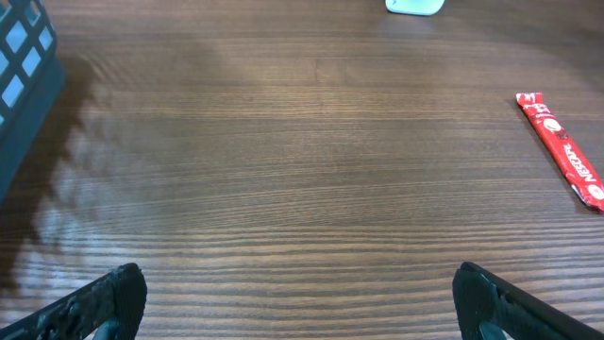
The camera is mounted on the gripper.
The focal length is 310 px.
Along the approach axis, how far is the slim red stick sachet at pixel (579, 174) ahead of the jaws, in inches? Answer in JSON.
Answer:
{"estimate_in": 7.8}
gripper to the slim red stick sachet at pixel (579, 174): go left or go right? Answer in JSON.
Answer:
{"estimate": "right"}
